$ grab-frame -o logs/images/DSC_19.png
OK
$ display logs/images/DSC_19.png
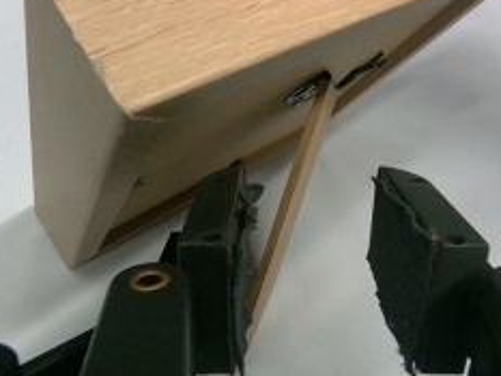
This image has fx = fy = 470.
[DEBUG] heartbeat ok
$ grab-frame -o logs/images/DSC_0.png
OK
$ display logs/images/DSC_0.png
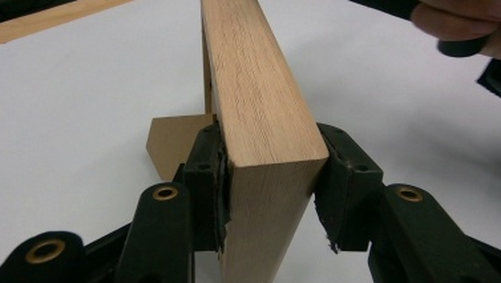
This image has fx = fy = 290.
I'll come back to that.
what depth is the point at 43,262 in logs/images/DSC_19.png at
about 6.3 inches
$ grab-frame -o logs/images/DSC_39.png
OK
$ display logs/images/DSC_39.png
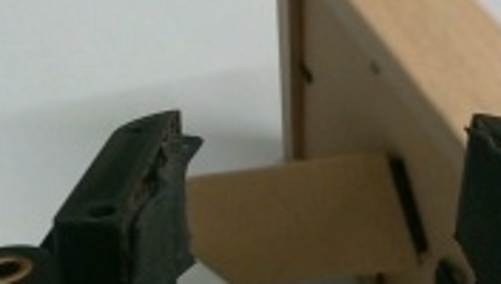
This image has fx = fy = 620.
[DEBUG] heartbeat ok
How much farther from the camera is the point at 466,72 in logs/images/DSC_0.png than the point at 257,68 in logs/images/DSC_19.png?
10.7 inches
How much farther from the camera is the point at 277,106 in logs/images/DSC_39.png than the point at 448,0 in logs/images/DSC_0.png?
5.5 inches
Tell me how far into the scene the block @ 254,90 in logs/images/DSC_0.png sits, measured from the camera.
about 3.1 inches
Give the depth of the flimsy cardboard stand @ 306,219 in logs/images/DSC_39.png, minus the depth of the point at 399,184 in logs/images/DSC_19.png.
3.5 inches
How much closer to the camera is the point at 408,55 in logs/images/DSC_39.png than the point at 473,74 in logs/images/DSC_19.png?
5.4 inches
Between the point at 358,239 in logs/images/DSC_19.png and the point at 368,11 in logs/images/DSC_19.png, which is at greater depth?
the point at 358,239 in logs/images/DSC_19.png
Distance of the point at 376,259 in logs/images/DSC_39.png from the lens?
about 6.9 inches
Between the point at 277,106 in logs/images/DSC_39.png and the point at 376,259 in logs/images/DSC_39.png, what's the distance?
about 4.6 inches
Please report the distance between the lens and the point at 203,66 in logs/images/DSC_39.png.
about 11.1 inches
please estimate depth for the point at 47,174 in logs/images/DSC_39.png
about 8.6 inches
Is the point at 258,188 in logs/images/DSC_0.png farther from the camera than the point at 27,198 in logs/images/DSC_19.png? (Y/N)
N
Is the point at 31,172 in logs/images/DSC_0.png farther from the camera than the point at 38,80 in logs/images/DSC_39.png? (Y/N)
N
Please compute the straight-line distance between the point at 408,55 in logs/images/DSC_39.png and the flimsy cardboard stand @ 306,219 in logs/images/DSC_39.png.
about 2.7 inches
